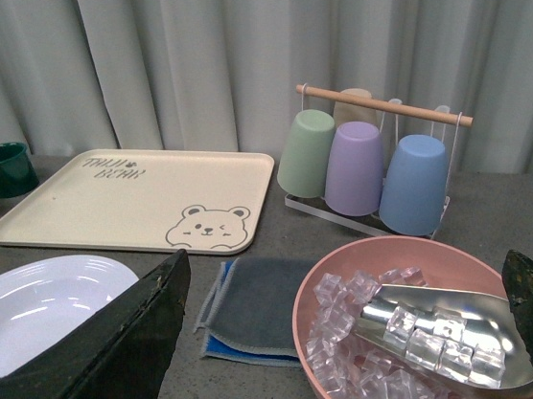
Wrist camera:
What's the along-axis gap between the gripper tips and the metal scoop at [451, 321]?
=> ~13.4 centimeters
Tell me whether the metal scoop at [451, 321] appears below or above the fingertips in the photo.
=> below
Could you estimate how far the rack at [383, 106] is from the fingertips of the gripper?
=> ~44.9 centimeters
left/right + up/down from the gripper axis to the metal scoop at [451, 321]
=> 11.1 centimeters to the right and 19.3 centimeters down
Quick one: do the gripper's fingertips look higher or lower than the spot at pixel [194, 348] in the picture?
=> higher
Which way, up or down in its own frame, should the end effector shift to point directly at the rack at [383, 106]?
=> down
